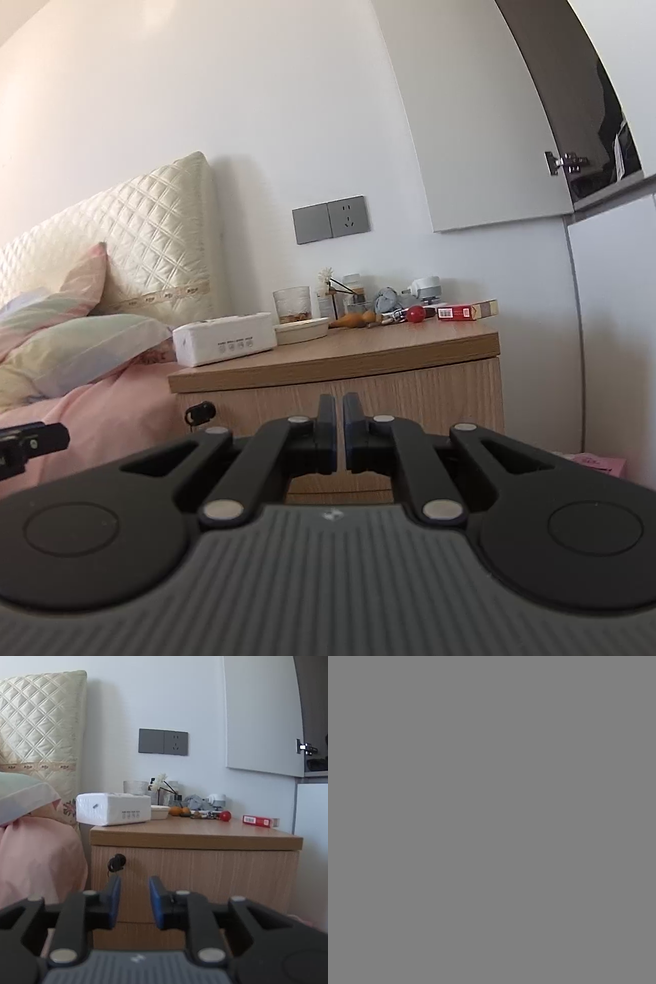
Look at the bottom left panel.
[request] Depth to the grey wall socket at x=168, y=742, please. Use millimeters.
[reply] 837 mm or so.
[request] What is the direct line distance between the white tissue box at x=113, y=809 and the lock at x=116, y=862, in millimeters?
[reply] My estimate is 102 mm.
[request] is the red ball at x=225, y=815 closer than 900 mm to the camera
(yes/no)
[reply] yes
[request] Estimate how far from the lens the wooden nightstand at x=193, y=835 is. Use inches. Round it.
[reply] 16 in, roughly.
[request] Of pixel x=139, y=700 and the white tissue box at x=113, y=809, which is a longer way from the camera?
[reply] That's pixel x=139, y=700.
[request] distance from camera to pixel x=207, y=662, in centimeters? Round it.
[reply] Somewhere near 82 cm.
